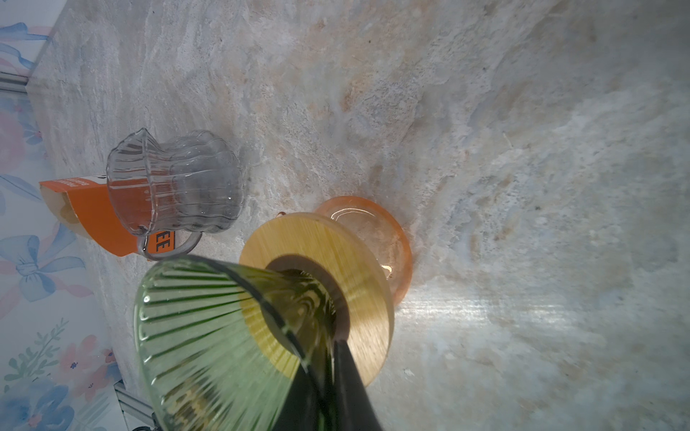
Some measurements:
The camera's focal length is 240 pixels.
Looking down from my wrist, is the filter box located at (93, 218) off to my left? Yes or no?
Yes.
Report the distance the filter box located at (93, 218) lies ahead of the fingertips along the gripper's heading. (Unit: centimetres) Number only.
17.2
